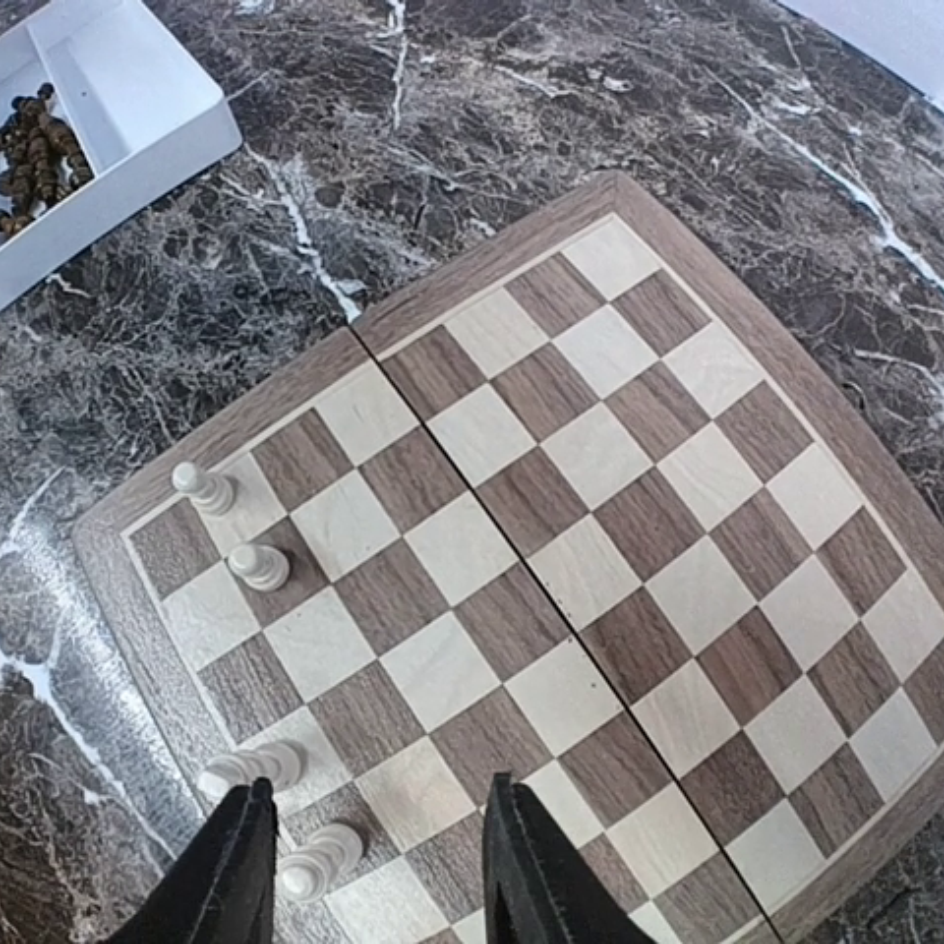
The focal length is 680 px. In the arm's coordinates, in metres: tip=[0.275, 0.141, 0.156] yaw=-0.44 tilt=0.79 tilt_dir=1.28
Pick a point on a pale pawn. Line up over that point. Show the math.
Pale pawn: pixel (209, 490)
Where the gripper would land: (437, 753)
Gap right in the picture ≈ -0.079 m
Gap up in the picture ≈ 0.091 m
Picture right, in the arm's axes = (cos(yaw), sin(yaw)) = (cos(-0.44), sin(-0.44)) = (0.905, -0.426)
Picture up, in the arm's axes = (-sin(yaw), cos(yaw)) = (0.426, 0.905)
Move = gap right · picture right + gap up · picture up = -0.079 · (0.905, -0.426) + 0.091 · (0.426, 0.905) = (-0.033, 0.116) m
New position = tip + move = (0.275, 0.141) + (-0.033, 0.116) = (0.242, 0.257) m
Length of the move = √((-0.033)² + 0.116²) = 0.121 m
Already lined up (within 0.02 m)? 0.121 ≥ 0.02, so no
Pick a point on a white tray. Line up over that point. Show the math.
White tray: pixel (148, 117)
Where the gripper would land: (437, 753)
Gap right in the picture ≈ -0.168 m
Gap up in the picture ≈ 0.351 m
Picture right, in the arm's axes = (cos(yaw), sin(yaw)) = (cos(-0.44), sin(-0.44)) = (0.905, -0.426)
Picture up, in the arm's axes = (-sin(yaw), cos(yaw)) = (0.426, 0.905)
Move = gap right · picture right + gap up · picture up = -0.168 · (0.905, -0.426) + 0.351 · (0.426, 0.905) = (-0.003, 0.389) m
New position = tip + move = (0.275, 0.141) + (-0.003, 0.389) = (0.272, 0.530) m
Length of the move = √((-0.003)² + 0.389²) = 0.389 m
Already lined up (within 0.02 m)? 0.389 ≥ 0.02, so no
